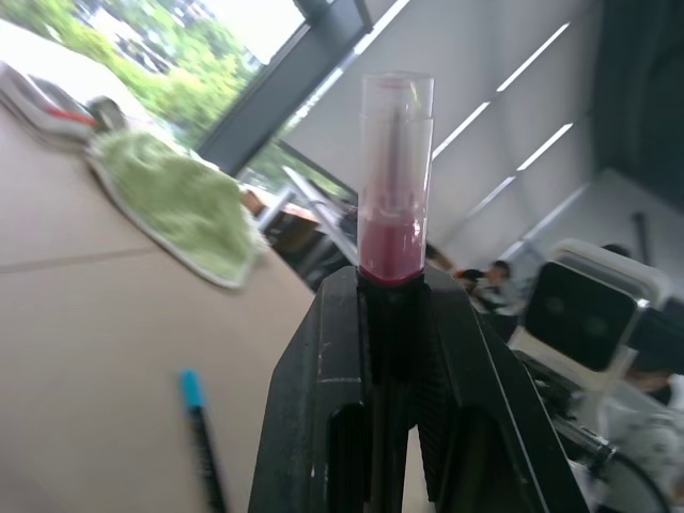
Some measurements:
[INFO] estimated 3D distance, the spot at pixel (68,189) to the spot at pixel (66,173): 0.032 m
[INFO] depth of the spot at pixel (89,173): 0.478 m
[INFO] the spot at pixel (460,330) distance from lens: 0.069 m
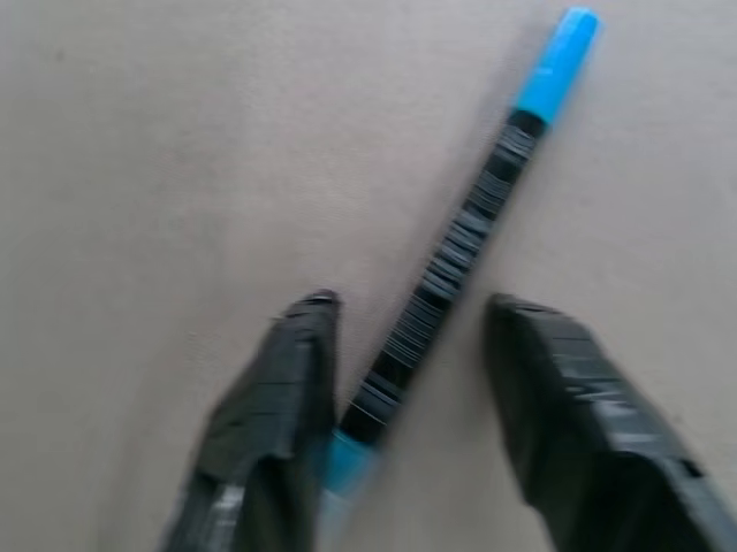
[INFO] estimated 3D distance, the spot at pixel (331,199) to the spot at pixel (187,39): 0.060 m
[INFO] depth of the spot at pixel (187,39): 0.118 m
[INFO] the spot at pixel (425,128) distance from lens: 0.109 m
